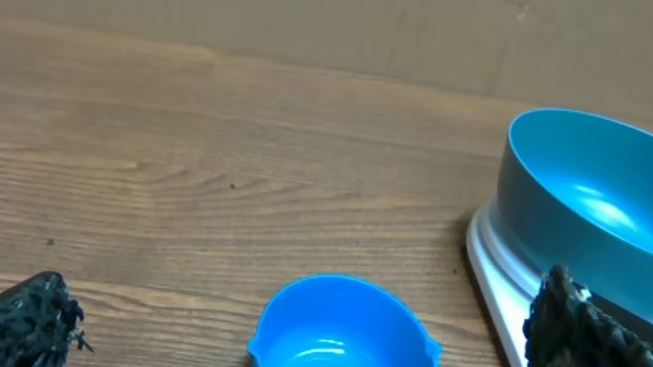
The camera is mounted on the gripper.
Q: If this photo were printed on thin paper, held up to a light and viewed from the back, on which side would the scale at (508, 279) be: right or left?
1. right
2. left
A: 2
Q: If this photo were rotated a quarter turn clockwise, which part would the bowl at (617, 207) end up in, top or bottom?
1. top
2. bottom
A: 2
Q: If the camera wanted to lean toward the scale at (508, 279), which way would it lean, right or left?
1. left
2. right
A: 2
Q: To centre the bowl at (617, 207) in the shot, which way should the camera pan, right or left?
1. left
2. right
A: 2
